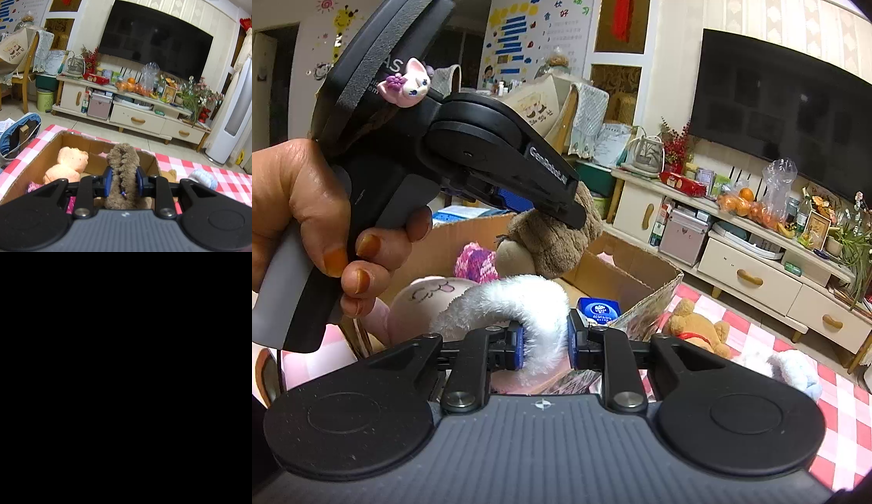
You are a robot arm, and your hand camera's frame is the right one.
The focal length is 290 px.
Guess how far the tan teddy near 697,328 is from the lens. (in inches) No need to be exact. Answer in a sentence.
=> The z-distance from the camera to the tan teddy near 697,328 is 11 in.
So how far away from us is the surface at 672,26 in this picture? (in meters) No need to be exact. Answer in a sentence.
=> The surface at 672,26 lies at roughly 1.24 m from the camera.
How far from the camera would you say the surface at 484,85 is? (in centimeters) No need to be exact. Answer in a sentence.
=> Looking through the camera, the surface at 484,85 is about 251 cm away.
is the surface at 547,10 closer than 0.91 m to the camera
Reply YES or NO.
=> NO
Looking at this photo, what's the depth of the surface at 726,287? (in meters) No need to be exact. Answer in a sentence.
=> Along the camera's viewing axis, the surface at 726,287 is 1.17 m out.
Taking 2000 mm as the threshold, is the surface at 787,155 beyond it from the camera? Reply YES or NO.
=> NO
